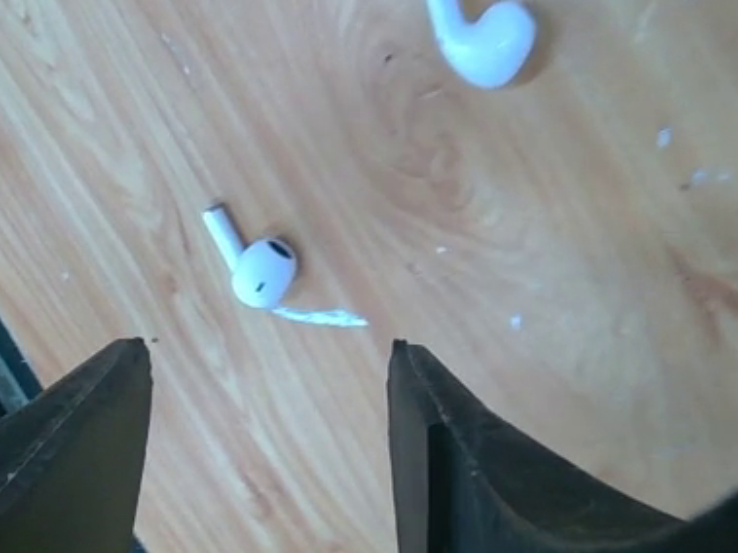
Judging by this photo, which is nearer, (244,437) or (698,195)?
(698,195)

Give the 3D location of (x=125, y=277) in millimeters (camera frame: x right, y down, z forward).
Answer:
(-75, 0, 250)

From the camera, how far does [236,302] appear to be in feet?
0.779

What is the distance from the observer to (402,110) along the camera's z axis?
0.200 meters

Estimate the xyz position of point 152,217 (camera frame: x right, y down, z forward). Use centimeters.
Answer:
(-6.3, -1.7, 23.9)

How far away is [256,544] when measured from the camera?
0.264m

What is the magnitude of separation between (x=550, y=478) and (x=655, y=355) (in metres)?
0.120

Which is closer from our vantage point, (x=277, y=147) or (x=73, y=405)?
(x=73, y=405)

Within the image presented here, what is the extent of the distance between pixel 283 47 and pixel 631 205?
3.56 inches

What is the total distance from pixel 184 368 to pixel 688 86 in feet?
0.521

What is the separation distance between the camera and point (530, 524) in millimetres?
67

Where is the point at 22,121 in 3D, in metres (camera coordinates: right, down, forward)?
(-0.106, -0.047, 0.246)

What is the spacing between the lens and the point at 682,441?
0.201 metres

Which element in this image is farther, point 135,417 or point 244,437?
point 244,437

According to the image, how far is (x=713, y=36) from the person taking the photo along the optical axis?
0.170m

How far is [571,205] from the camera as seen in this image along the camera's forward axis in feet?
0.630

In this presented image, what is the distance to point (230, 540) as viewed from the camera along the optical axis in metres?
0.269

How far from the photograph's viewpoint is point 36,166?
0.250 meters

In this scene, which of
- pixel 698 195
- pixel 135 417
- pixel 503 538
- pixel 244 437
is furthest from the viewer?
pixel 244 437

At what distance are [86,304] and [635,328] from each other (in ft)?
0.536

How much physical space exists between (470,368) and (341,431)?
0.045m

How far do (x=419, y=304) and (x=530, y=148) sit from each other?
4.9 centimetres

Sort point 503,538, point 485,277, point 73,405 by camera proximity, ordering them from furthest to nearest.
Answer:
point 485,277
point 73,405
point 503,538
